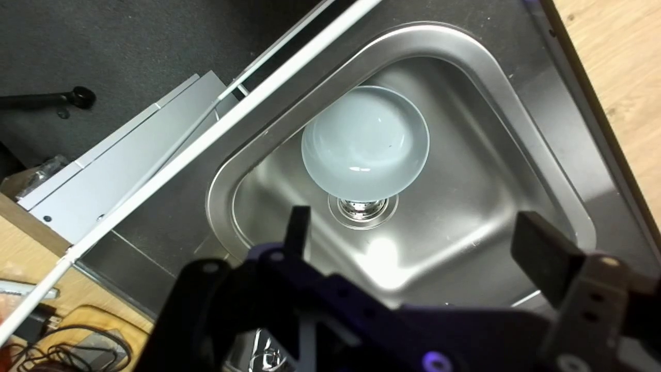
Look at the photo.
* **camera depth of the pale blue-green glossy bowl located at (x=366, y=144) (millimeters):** 601
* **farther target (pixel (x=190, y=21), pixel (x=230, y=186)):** pixel (x=190, y=21)
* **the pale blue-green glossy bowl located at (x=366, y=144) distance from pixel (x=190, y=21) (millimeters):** 938
